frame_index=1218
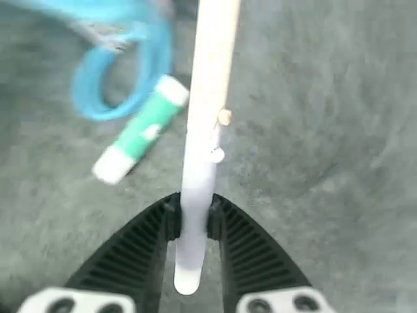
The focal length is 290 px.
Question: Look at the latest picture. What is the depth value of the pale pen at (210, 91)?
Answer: Maybe 10.1 cm.

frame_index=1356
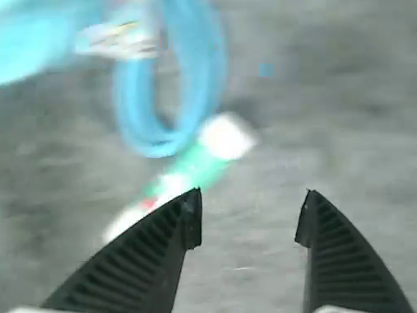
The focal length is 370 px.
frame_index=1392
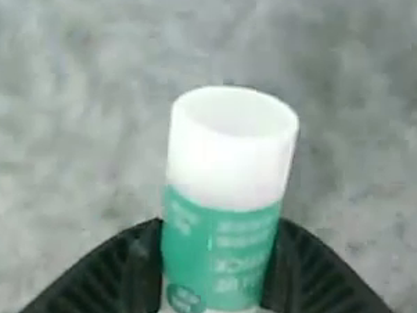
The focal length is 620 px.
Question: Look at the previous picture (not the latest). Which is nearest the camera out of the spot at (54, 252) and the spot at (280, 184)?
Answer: That's the spot at (280, 184).

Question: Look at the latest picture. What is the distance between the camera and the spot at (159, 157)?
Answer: Around 16.1 cm.

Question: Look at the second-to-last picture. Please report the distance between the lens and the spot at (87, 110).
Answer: Close to 18.4 cm.

